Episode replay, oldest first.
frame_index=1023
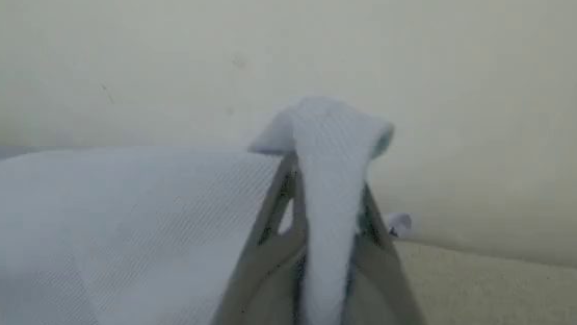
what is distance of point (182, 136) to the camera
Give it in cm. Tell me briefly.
Roughly 42.7 cm.
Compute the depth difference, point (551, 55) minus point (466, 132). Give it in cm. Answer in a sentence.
My estimate is -5.9 cm.
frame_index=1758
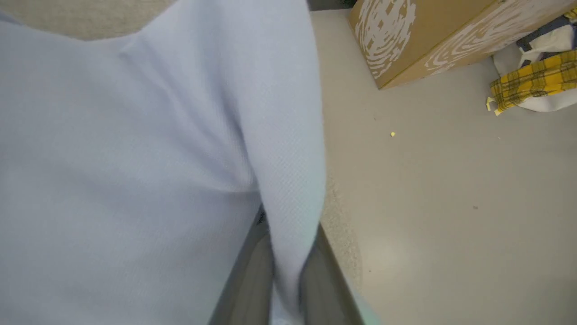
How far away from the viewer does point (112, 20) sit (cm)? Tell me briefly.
Looks like 13.5 cm.
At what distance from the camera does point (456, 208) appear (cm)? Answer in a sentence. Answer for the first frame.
I'd say 40.2 cm.
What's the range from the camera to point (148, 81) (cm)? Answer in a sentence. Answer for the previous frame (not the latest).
That's 39.0 cm.
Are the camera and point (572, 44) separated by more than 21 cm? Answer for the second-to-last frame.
yes
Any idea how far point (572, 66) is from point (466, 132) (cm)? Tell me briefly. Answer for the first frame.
Close to 8.1 cm.
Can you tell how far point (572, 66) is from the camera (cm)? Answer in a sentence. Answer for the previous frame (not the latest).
It's 28.5 cm away.
